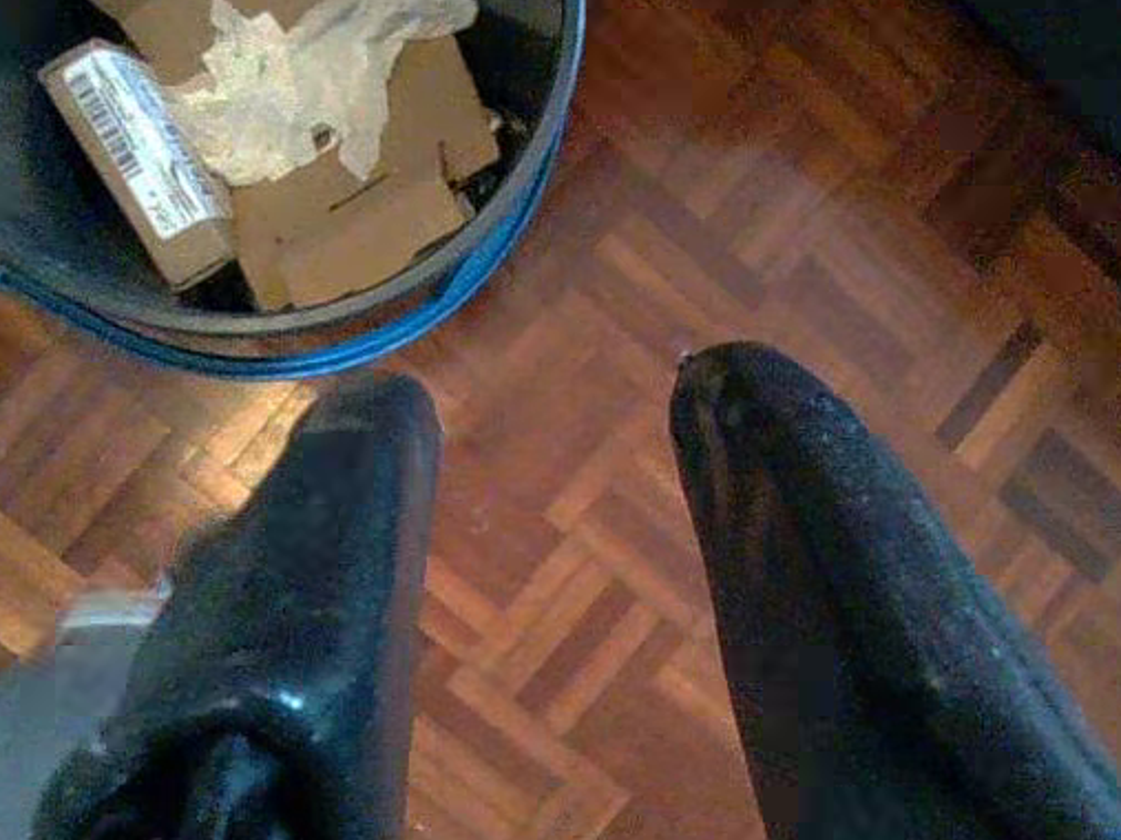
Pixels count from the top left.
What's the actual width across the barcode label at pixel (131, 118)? Just about 3.3 cm.
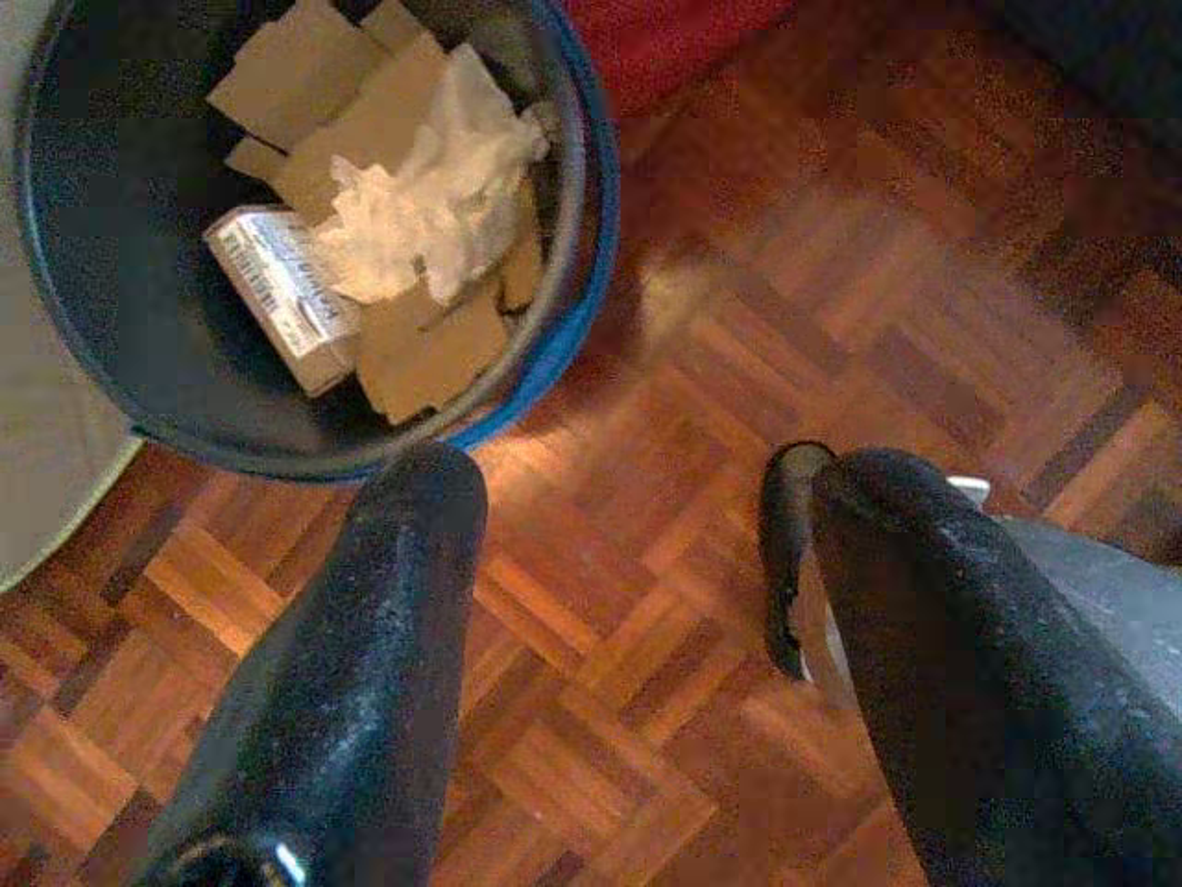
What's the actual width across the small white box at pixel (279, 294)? Just about 5.1 cm.
